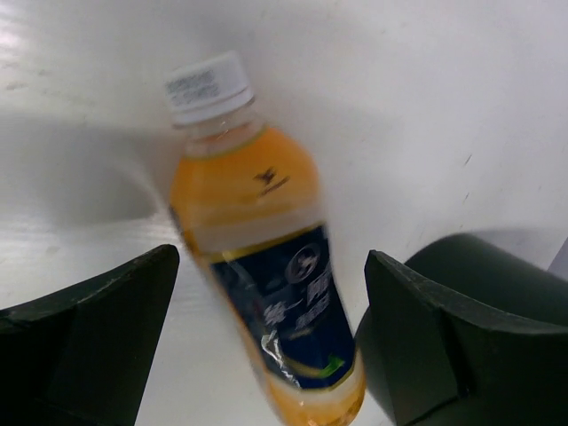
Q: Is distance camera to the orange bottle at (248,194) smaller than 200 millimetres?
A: Yes
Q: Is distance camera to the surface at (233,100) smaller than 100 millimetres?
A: No
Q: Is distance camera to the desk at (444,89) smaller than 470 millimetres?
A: Yes
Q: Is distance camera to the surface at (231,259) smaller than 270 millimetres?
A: Yes
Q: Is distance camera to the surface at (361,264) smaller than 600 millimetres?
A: Yes
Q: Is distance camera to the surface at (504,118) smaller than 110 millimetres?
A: No
